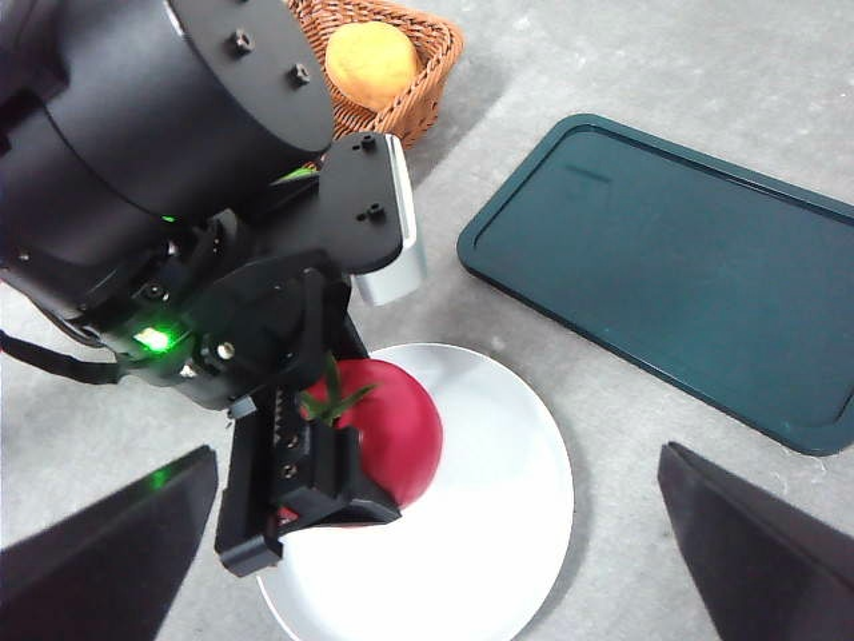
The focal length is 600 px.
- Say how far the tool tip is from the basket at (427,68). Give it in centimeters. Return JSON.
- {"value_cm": 39.0}
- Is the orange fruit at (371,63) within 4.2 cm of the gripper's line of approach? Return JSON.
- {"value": false}
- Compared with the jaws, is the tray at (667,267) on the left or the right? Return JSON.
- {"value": "right"}
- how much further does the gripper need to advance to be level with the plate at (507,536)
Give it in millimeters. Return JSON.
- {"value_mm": 157}
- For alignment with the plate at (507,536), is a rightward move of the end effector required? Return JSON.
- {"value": true}
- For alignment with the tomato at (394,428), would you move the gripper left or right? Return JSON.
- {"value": "left"}
